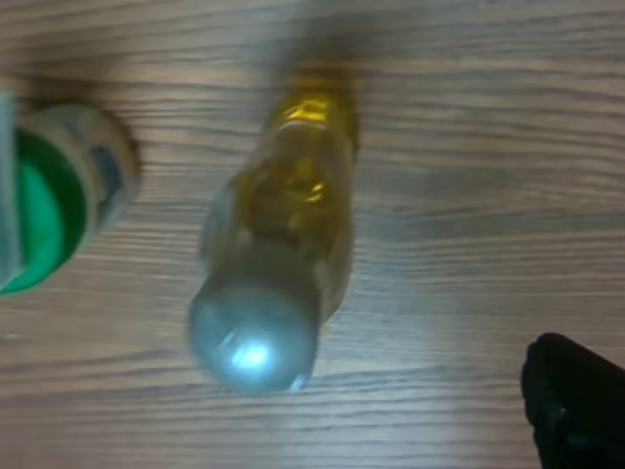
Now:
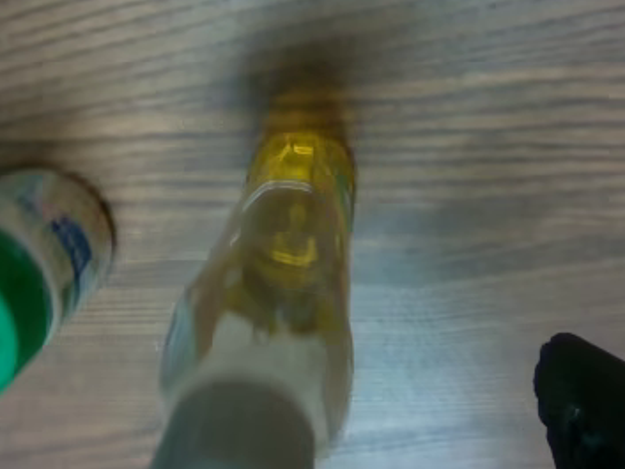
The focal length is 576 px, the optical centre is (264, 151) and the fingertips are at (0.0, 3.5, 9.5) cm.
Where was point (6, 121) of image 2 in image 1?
[55, 60]
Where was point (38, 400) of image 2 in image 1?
[50, 319]
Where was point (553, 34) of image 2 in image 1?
[539, 30]
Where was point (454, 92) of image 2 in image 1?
[451, 73]
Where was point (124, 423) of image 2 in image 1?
[126, 346]
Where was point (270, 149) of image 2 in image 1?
[288, 104]
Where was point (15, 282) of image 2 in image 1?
[62, 187]
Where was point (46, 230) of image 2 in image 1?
[88, 153]
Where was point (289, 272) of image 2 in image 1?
[302, 205]
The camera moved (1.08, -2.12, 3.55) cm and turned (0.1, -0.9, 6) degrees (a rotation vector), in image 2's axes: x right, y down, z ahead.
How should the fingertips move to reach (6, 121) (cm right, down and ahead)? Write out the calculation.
Same point in image 1: (55, 60)
Lens distortion: small
Without the rotation = (55, 60) rotated by (-0.1, 0.9, -6) degrees = (57, 83)
Shift in x = 57 - 6 = 51 px
Pixels from centre = 57 - 264 = -207 px
Depth = (focal length * move right - pixels from centre * move ahead) / shift = (576 * 1.08 - (-207) * 3.55) / 51 = (622.08 - (-734.85)) / 51 = 1356.93 / 51 = 26.6 cm
Right of the camera = (x - centre x) * depth / focal length = (6 - 264) * 26.6 / 576 = -11.9 cm
Down from the camera = (y - centre y) * depth / focal length = (121 - 151) * 26.6 / 576 = -1.4 cm
From the fingertips = (right, down, depth) - fingertips = (-11.9, -1.4, 26.6) - (0.0, 3.5, 9.5) = (-11.9, -4.9, 17.1) cm
If I closed now, would that point be between the fingertips? no
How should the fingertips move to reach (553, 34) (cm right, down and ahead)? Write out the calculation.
Same point in image 1: (539, 30)
Lens distortion: small
Without the rotation = (539, 30) rotated by (-0.1, 0.9, -6) degrees = (536, 1)
Shift in y = 1 - 34 = -33 px
Pixels from centre = 1 - 151 = -150 px
Depth = (focal length * move down - pixels from centre * move ahead) / shift = (576 * (-2.12) - (-150) * 3.55) / (-33) = (-1221.12 - (-532.5)) / (-33) = -688.62 / (-33) = 20.9 cm
Right of the camera = (x - centre x) * depth / focal length = (553 - 264) * 20.9 / 576 = 10.5 cm
Down from the camera = (y - centre y) * depth / focal length = (34 - 151) * 20.9 / 576 = -4.2 cm
From the fingertips = (right, down, depth) - fingertips = (10.5, -4.2, 20.9) - (0.0, 3.5, 9.5) = (10.5, -7.7, 11.4) cm
If I closed now, would that point be between the fingertips? no
